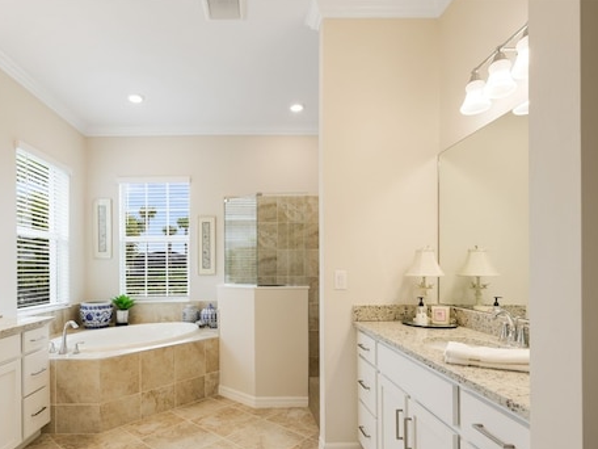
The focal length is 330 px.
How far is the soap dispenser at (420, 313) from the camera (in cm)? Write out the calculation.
Opposite edges: (422, 296), (420, 326)
Real size ~ 18.4 cm
Size in the image = sqrt((422 - 420)**2 + (326 - 296)**2) = 30 px
Distance = focal length * real size / size in the image = 330 * 18.4 / 30 = 202.4 cm
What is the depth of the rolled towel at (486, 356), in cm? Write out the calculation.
Opposite edges: (443, 352), (529, 361)
Real size ~ 30.8 cm
Size in the image = sqrt((529 - 443)**2 + (361 - 352)**2) = 86 px
Distance = focal length * real size / size in the image = 330 * 30.8 / 86 = 118.2 cm
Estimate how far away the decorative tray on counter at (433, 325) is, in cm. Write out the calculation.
Opposite edges: (401, 323), (457, 327)
Real size ~ 33.7 cm
Size in the image = sqrt((457 - 401)**2 + (327 - 323)**2) = 56 px
Distance = focal length * real size / size in the image = 330 * 33.7 / 56 = 198.6 cm
